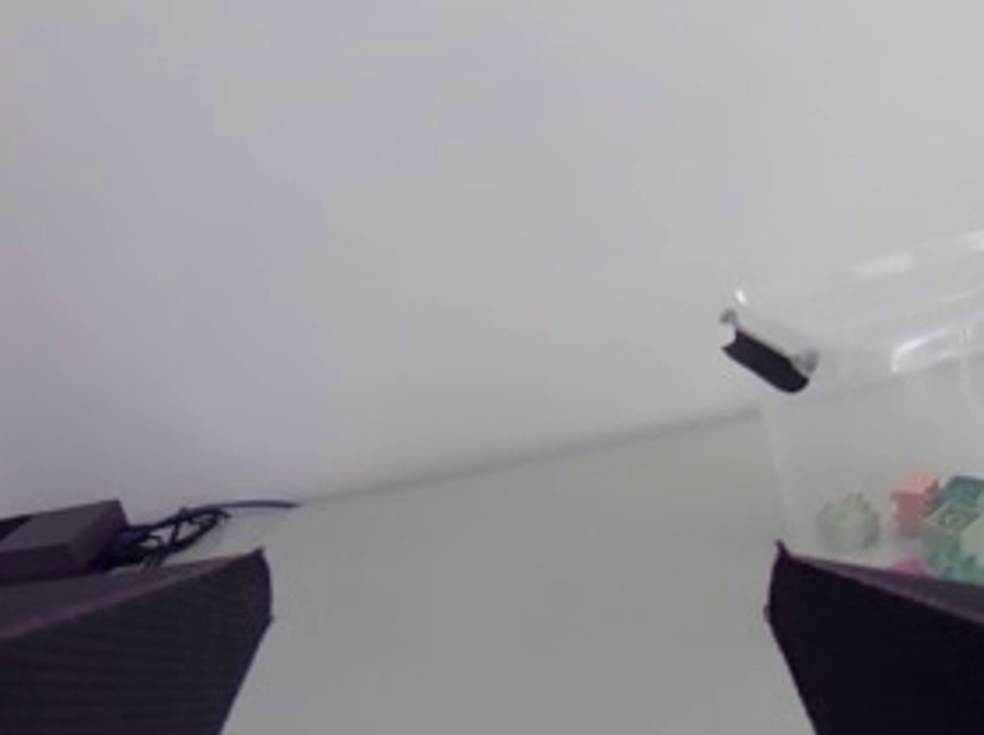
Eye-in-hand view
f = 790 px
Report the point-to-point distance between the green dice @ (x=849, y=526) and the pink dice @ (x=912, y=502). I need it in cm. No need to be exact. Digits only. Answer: 4
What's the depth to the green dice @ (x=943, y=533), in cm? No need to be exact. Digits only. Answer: 38
